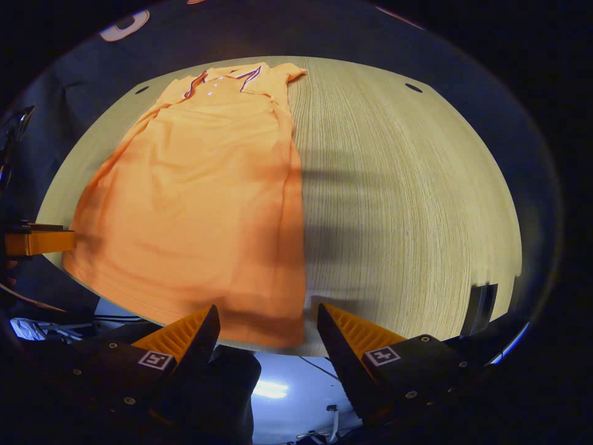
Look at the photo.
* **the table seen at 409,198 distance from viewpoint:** 19.4 cm
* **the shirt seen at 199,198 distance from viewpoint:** 18.0 cm
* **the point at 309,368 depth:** 62.4 cm
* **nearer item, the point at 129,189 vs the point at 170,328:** the point at 170,328
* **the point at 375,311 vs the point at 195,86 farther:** the point at 195,86
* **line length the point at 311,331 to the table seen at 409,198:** 18.0 cm
